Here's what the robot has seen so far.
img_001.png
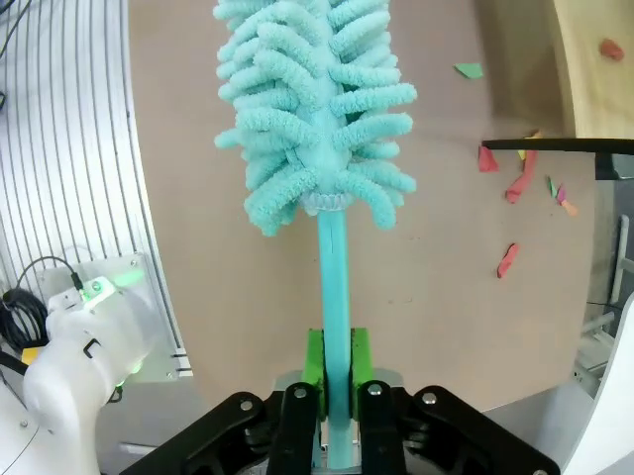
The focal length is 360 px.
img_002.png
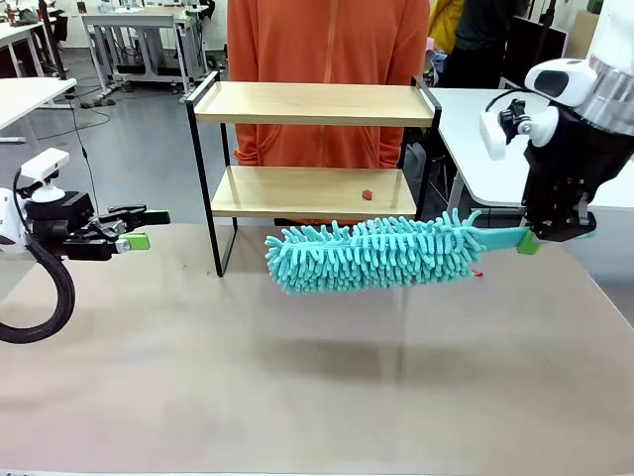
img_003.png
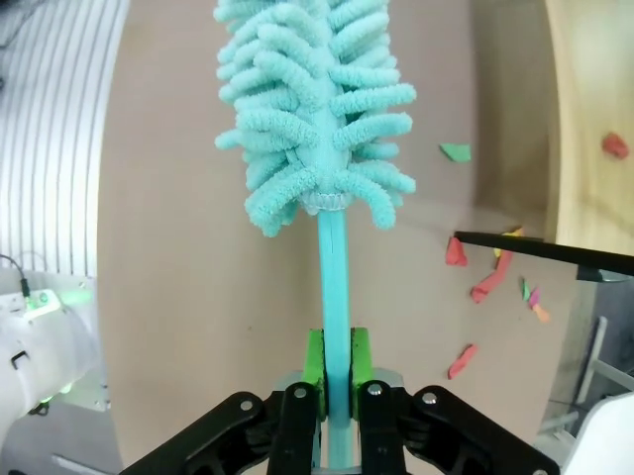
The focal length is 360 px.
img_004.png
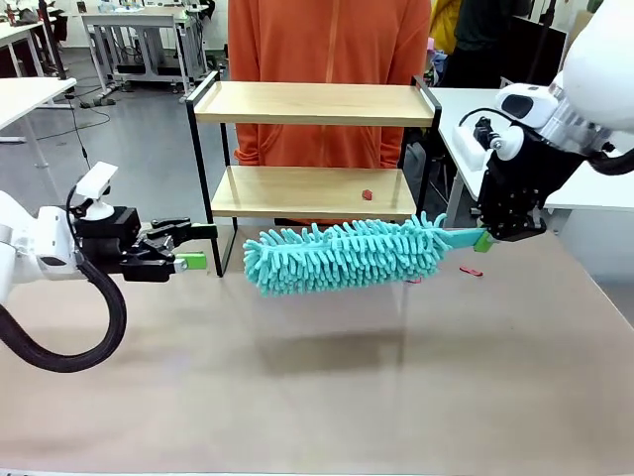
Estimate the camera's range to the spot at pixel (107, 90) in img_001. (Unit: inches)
It's roughly 18.2 inches from the lens.
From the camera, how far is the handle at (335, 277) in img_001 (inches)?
Depth: 4.6 inches.
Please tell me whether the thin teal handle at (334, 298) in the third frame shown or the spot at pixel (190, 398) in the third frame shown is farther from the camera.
The spot at pixel (190, 398) in the third frame shown sits farther back.
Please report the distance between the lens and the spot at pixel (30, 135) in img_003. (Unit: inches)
I'd estimate 17.6 inches.
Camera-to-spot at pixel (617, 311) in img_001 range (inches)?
It's 57.8 inches away.
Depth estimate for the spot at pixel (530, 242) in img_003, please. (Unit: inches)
About 9.3 inches.
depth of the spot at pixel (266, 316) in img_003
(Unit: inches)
The depth is 14.3 inches.
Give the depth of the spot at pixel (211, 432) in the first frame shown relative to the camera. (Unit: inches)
That's 3.4 inches.
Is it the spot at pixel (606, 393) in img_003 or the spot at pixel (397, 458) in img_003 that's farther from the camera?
That would be the spot at pixel (606, 393) in img_003.
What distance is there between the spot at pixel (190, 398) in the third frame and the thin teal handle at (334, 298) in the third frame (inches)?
approx 13.0 inches
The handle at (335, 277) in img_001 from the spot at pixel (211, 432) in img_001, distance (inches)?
About 2.4 inches, straight-line.
